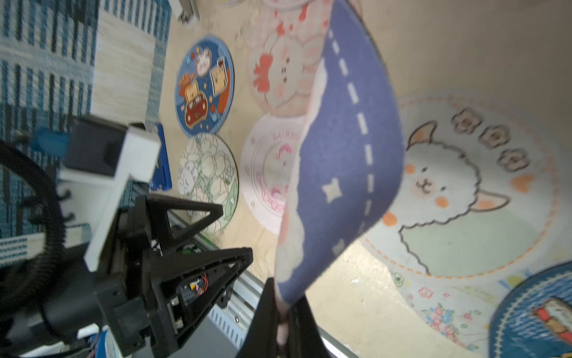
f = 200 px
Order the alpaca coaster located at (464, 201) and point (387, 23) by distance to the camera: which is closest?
alpaca coaster located at (464, 201)
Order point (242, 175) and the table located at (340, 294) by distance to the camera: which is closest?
table located at (340, 294)
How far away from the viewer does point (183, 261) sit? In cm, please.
15.1
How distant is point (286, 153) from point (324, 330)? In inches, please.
9.1
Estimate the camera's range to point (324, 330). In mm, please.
271
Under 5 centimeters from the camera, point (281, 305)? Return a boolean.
False
